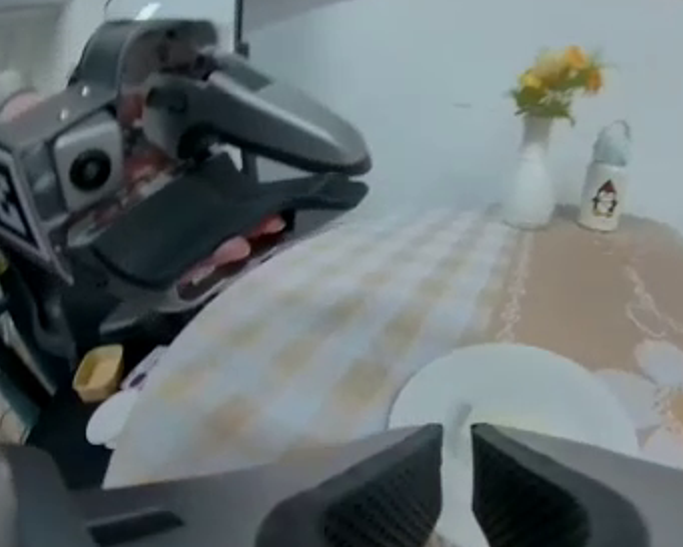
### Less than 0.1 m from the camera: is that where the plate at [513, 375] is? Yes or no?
No.

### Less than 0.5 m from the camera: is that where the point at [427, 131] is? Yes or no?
No.

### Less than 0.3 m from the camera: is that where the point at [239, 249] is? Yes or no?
Yes.

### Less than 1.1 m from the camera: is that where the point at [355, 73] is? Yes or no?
Yes.

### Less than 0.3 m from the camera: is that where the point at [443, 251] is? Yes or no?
No.

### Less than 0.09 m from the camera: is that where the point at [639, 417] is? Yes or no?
No.

